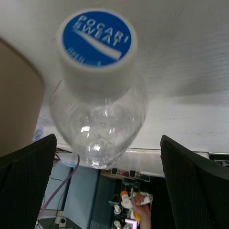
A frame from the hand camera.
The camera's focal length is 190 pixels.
- The cap @ x=96, y=43 within 20 cm of the fingers' ends? Return a boolean.
- true
